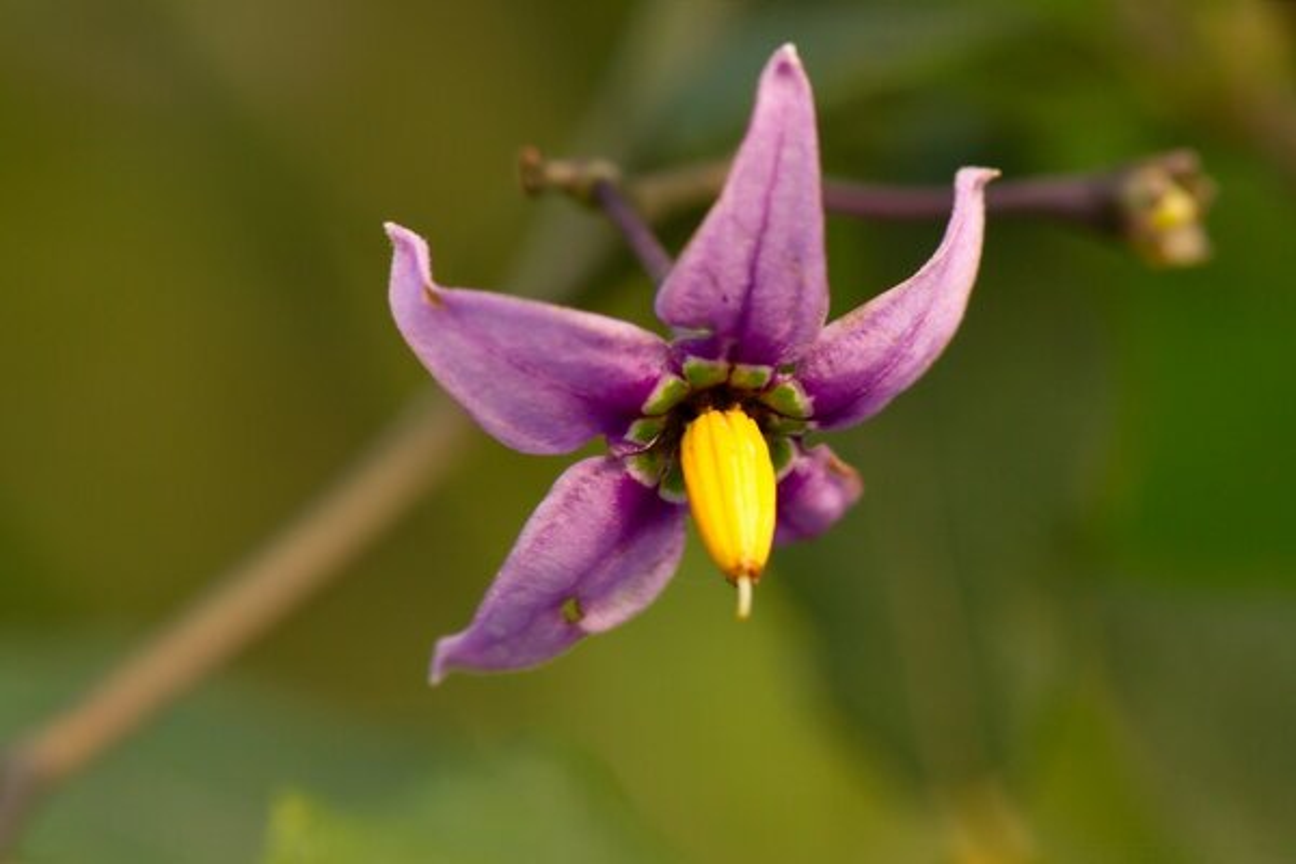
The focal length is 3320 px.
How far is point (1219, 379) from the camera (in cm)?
14.9
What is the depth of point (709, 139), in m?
0.133
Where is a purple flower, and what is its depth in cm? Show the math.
Pixel: (681, 392)
Edge pixels: (435, 659), (992, 171)
Apparent span = √((992 - 435)² + (659 - 171)²) = 741 px
Real span ≈ 2.1 cm
Depth = focal length × real span / apparent span = 3320 × 2.1 / 741 = 9.4 cm
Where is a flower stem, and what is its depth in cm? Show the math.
Pixel: (1081, 201)
Edge pixels: (523, 182), (1210, 201)
Apparent span = √((1210 - 523)² + (201 - 182)²) = 687 px
Real span ≈ 2.3 cm
Depth = focal length × real span / apparent span = 3320 × 2.3 / 687 = 11.1 cm
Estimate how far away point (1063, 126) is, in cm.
14.4
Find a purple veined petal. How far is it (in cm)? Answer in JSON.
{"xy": [761, 236], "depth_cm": 9.1}
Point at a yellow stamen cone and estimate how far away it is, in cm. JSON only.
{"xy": [731, 495], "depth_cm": 9.4}
